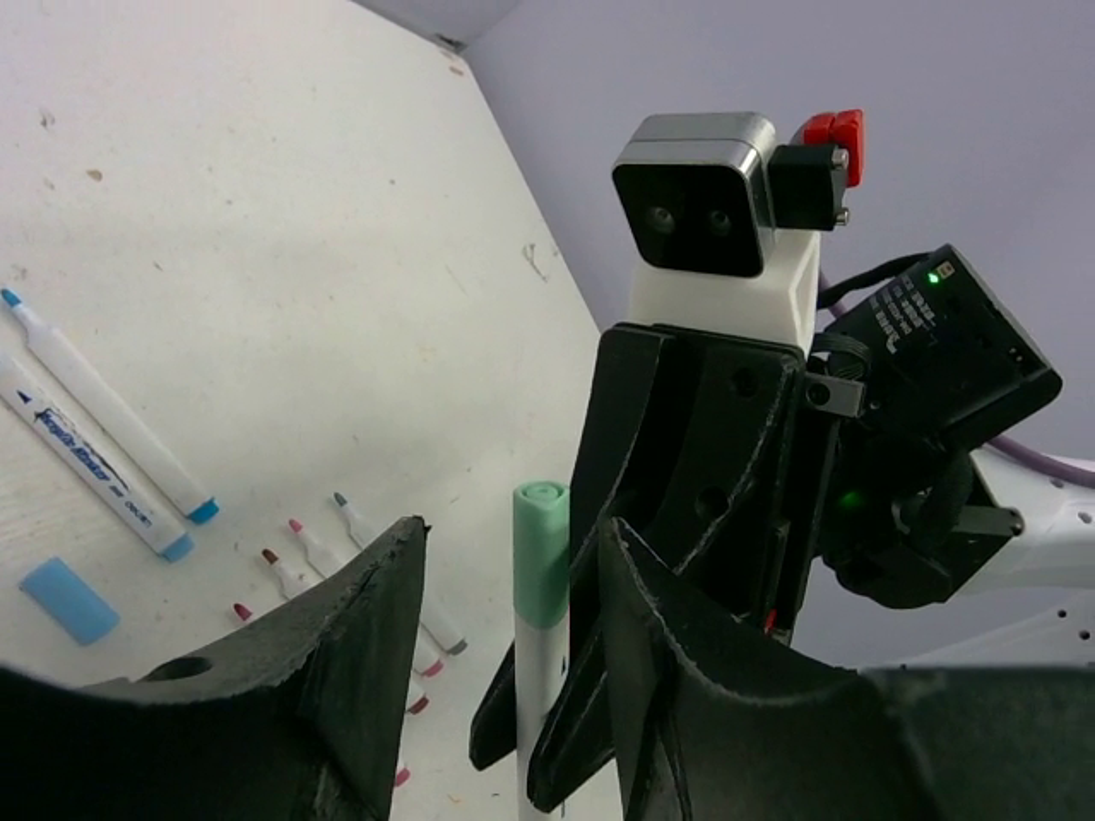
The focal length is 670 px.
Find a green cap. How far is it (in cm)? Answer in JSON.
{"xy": [541, 503], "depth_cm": 13.5}
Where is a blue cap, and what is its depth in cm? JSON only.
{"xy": [77, 608], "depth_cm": 22.1}
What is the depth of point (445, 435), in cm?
44.7
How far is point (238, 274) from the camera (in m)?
0.35
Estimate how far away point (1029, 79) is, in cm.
61.7
